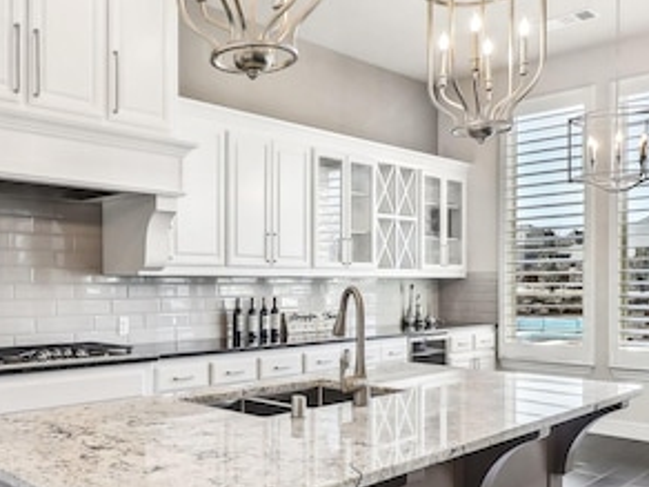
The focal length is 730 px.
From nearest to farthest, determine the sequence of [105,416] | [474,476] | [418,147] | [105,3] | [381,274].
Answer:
1. [105,416]
2. [474,476]
3. [105,3]
4. [381,274]
5. [418,147]

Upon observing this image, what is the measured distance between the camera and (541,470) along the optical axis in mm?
2785

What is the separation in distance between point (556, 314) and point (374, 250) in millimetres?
1809

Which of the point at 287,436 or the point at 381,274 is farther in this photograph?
the point at 381,274

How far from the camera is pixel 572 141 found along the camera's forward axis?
6.42 m

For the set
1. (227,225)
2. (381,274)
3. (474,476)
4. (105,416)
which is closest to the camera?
(105,416)

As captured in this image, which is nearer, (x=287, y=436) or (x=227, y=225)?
(x=287, y=436)

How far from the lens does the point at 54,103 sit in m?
3.30

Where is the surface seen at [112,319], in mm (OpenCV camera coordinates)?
(-1253, 443, 4138)

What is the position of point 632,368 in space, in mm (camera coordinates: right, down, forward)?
(2375, 999, 5990)

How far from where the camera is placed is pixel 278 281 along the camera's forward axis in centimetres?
532

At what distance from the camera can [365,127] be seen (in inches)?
249

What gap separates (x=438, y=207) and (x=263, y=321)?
7.20ft

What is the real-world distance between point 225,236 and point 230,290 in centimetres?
59

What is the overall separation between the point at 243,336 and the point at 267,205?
0.88 metres

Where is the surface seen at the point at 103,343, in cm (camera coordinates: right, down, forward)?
(-128, 57, 404)

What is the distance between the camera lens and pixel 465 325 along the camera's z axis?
6696 millimetres

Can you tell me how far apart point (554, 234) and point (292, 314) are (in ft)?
8.10

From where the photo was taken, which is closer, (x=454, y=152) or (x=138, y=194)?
(x=138, y=194)

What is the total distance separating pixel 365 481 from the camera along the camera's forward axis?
1393 millimetres

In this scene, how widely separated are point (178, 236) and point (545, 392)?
237 cm

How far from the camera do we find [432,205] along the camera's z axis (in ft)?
21.1

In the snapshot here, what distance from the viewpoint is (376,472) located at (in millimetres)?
1425
